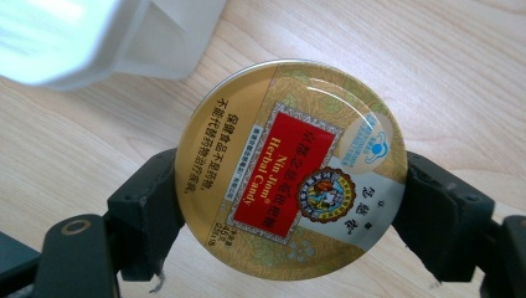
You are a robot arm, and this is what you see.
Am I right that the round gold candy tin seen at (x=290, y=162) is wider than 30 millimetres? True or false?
true
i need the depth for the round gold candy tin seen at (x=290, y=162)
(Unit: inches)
3.1
